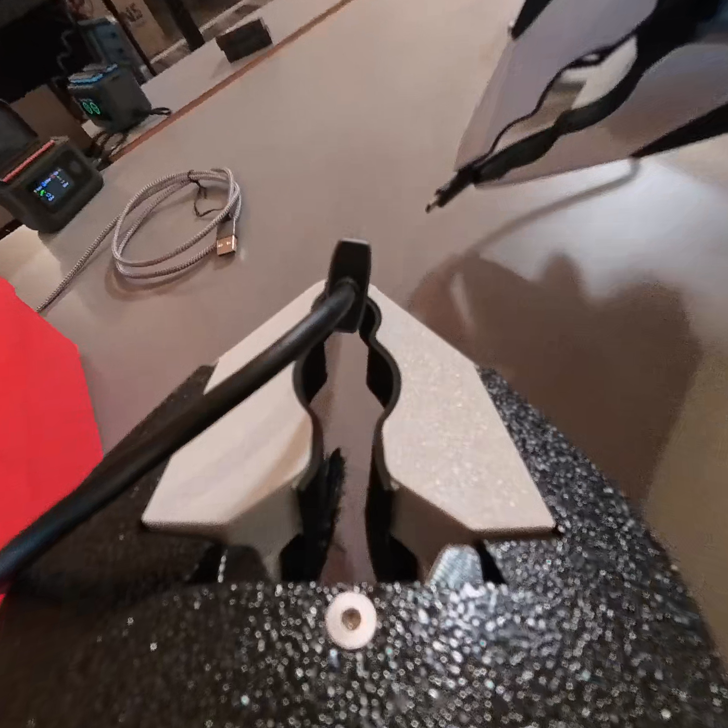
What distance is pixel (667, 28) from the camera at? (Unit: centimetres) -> 12.8
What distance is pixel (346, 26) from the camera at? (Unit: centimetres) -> 41.2
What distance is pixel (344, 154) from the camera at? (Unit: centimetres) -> 28.7
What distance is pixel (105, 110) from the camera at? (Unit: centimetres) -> 41.7
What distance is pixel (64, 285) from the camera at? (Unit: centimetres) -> 30.2
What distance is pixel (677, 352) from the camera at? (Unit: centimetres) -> 15.7
